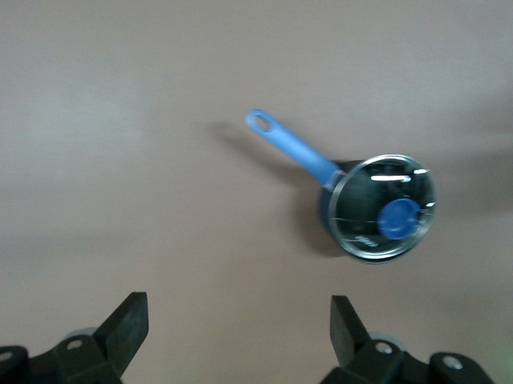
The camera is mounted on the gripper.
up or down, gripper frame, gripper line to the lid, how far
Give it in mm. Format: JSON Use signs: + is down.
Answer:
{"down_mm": -22}
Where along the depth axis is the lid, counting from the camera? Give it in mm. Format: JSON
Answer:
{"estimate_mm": 475}
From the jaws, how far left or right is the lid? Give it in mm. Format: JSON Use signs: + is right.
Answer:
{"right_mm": 198}
